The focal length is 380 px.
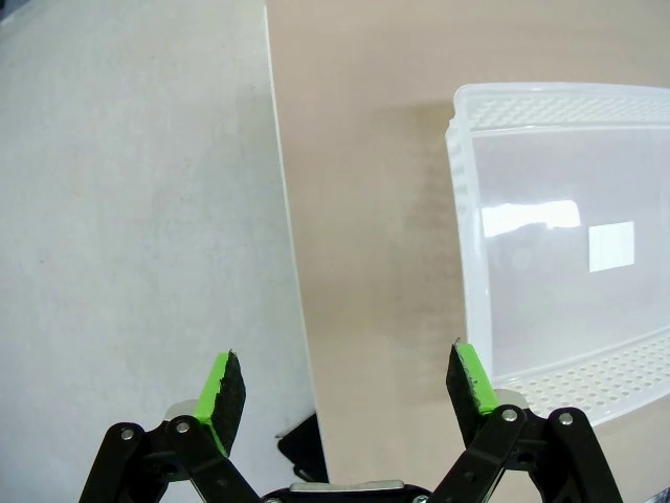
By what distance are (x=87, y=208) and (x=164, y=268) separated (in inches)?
15.54

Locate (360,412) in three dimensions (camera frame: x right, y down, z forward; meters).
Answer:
(0.020, 0.120, 0.277)

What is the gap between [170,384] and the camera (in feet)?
4.059

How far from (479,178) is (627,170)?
136 mm

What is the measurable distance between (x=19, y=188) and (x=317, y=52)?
160.7 cm

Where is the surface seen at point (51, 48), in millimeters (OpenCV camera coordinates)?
(-1173, -863, 1084)

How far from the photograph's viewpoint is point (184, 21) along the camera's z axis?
3.439ft

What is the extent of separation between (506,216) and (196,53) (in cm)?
117.9

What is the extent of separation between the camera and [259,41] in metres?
1.046

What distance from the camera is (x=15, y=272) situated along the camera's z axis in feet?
4.029

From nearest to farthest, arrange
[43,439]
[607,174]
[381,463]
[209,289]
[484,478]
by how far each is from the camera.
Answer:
[484,478]
[607,174]
[381,463]
[209,289]
[43,439]

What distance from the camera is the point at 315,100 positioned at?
0.247 meters

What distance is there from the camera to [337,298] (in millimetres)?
266

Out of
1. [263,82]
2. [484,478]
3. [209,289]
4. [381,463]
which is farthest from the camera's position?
[209,289]

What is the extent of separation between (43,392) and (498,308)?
6.205 ft

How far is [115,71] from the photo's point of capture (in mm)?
1087

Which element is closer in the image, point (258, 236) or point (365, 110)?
point (365, 110)

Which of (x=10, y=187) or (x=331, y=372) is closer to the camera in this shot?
(x=331, y=372)

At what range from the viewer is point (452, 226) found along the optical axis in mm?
253

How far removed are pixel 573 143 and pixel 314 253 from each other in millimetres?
211

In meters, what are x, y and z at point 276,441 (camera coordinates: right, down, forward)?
(-0.205, 0.661, 1.241)

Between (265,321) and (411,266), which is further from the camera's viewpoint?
(265,321)

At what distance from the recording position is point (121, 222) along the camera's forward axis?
1.161m
